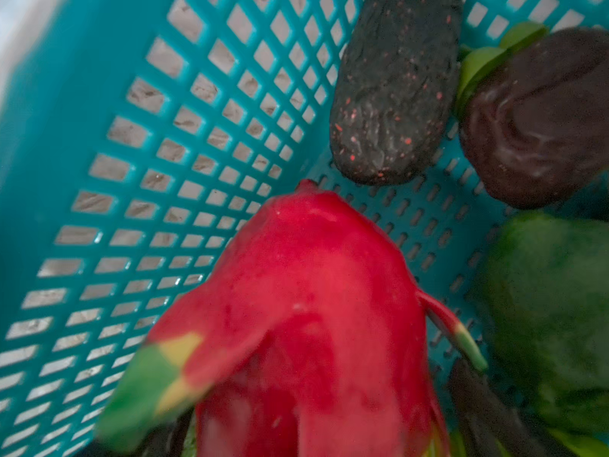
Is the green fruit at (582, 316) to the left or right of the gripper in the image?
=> right
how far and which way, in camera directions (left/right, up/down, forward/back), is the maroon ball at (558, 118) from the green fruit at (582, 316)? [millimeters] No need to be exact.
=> left 2 mm / up 61 mm / forward 6 mm
